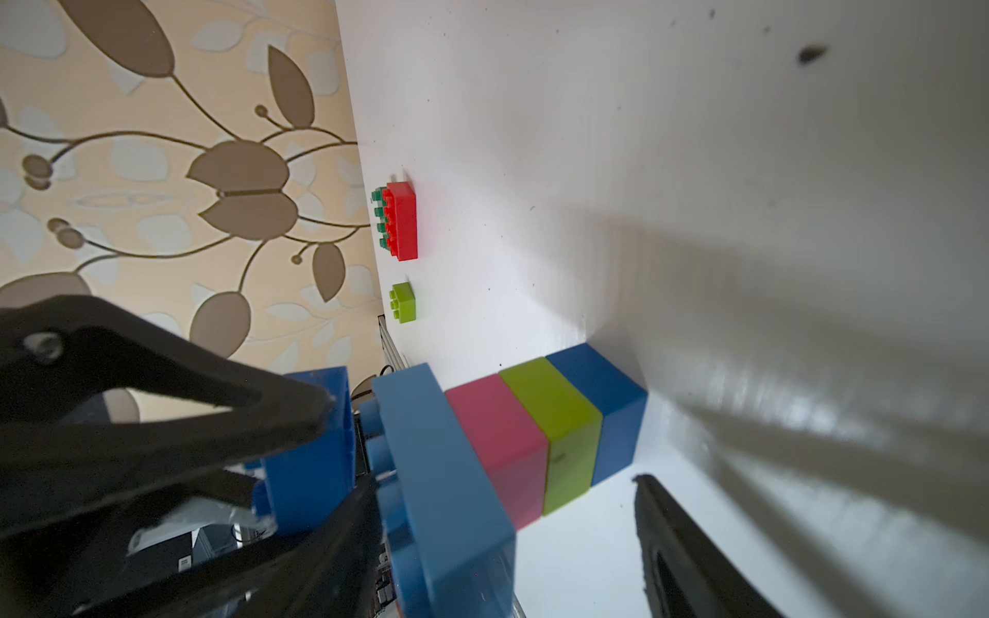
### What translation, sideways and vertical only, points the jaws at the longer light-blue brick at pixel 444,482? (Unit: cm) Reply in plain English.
Correction is 1.2 cm to the left and 2.2 cm up.

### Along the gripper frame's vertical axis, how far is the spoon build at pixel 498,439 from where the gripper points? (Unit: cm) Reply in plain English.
2.0 cm up relative to the gripper axis.

